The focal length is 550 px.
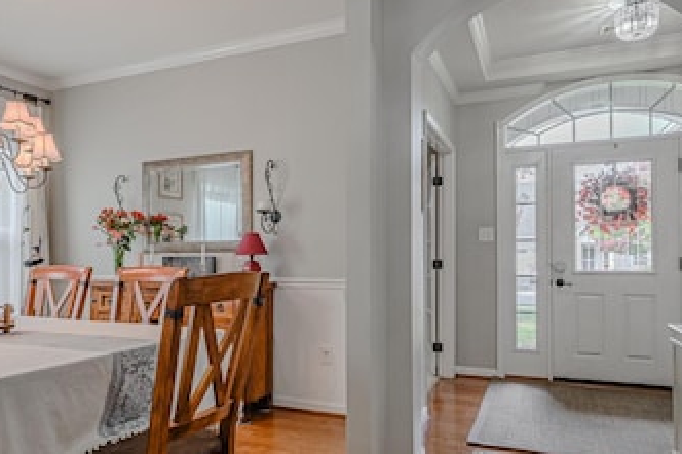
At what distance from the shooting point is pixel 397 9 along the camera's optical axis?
9.42 ft

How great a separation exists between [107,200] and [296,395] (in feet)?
7.66

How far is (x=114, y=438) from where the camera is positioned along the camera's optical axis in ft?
5.27

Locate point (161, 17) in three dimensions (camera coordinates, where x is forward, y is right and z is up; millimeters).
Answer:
(3696, -1245, 1423)

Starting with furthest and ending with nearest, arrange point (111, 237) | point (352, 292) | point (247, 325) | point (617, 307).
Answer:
point (617, 307) → point (111, 237) → point (352, 292) → point (247, 325)

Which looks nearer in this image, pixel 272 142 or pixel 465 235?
pixel 272 142

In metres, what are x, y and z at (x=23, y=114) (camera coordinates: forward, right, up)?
(2.38, -1.45, 0.51)

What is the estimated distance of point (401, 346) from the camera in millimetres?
2762

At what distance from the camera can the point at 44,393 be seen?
1.40 m

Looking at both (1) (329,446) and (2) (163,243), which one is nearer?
(1) (329,446)

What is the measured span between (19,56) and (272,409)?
343cm

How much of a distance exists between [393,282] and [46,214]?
3.44m

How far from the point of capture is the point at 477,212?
17.3ft

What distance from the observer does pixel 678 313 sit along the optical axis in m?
4.74

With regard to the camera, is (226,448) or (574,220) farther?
(574,220)

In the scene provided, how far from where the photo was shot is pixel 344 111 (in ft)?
12.8

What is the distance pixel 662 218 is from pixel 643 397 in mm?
1460

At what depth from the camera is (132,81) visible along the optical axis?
4574 mm

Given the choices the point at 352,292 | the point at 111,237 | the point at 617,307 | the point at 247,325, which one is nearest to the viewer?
the point at 247,325

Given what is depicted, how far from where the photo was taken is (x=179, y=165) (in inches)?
170

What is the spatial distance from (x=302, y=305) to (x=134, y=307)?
4.26ft

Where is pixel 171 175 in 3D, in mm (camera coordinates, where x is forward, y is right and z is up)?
(4337, -1391, 410)

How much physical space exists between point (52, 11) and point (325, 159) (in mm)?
2061
